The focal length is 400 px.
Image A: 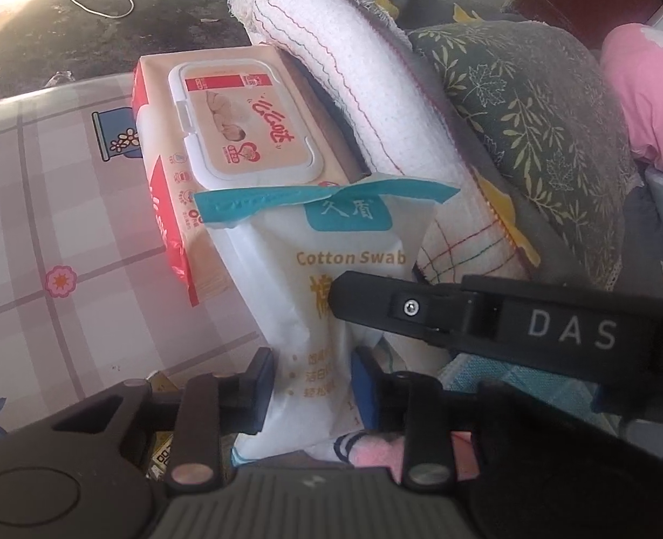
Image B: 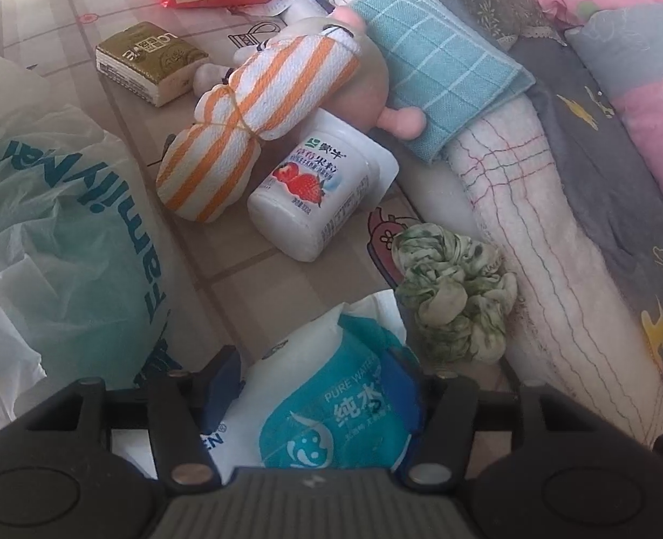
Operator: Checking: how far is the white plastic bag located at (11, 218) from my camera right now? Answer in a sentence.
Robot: The white plastic bag located at (11, 218) is at a depth of 10.5 cm.
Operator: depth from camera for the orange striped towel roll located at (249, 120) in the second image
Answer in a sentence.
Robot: The depth of the orange striped towel roll located at (249, 120) in the second image is 19.0 cm.
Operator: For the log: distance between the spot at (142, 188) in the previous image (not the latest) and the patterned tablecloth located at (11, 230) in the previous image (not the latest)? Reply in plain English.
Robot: Straight-line distance, the spot at (142, 188) in the previous image (not the latest) to the patterned tablecloth located at (11, 230) in the previous image (not the latest): 9.9 cm.
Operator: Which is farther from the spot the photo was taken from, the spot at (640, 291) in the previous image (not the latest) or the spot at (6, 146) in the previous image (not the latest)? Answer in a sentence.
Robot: Of the spot at (640, 291) in the previous image (not the latest) and the spot at (6, 146) in the previous image (not the latest), the more distant from the viewpoint is the spot at (640, 291) in the previous image (not the latest).
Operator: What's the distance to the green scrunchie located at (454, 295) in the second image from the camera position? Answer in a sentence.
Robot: The depth of the green scrunchie located at (454, 295) in the second image is 21.5 cm.
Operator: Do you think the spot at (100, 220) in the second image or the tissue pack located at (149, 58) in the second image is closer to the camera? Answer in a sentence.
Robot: From the camera's viewpoint, the closer of the spot at (100, 220) in the second image and the tissue pack located at (149, 58) in the second image is the spot at (100, 220) in the second image.
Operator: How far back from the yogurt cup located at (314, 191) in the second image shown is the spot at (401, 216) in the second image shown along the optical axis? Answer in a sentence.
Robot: Relative to the camera, the spot at (401, 216) in the second image shown is deeper than the yogurt cup located at (314, 191) in the second image shown by 8.1 cm.
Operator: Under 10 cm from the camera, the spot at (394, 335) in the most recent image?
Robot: nope
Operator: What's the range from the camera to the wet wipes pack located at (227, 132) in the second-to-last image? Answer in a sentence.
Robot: In camera coordinates, the wet wipes pack located at (227, 132) in the second-to-last image has a depth of 22.3 cm.
